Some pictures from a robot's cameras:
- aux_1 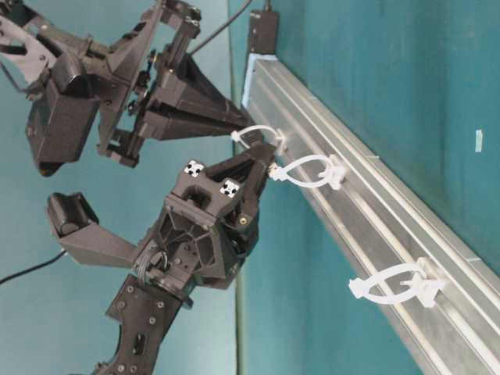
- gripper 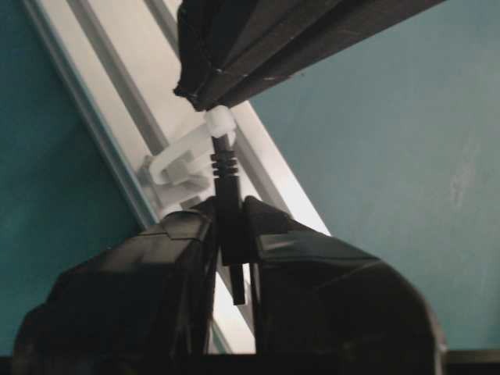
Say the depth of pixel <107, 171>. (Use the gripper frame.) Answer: roughly 0.205 m
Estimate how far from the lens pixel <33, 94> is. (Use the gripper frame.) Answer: roughly 0.207 m
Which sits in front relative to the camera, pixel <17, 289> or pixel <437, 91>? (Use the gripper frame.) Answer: pixel <17, 289>
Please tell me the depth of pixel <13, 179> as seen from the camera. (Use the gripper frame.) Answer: roughly 0.193 m
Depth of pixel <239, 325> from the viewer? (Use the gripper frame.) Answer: roughly 0.174 m
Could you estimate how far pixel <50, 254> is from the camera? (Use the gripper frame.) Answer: roughly 0.187 m
